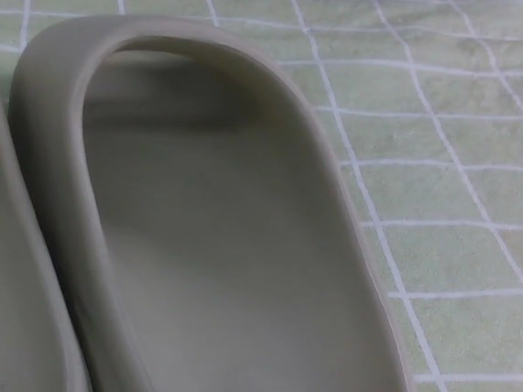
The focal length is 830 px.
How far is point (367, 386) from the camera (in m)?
0.24
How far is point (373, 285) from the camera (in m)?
0.25
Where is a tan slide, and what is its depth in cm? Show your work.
Position in the image: (242, 316)
Edge pixels: (81, 338), (362, 243)
Span in the image = √((362 - 81)² + (338 - 243)²) = 297 px
Real span ≈ 9.3 cm
Distance from the camera = focal length × real span / span in the image = 830 × 9.3 / 297 = 26.0 cm
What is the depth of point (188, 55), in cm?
26.5
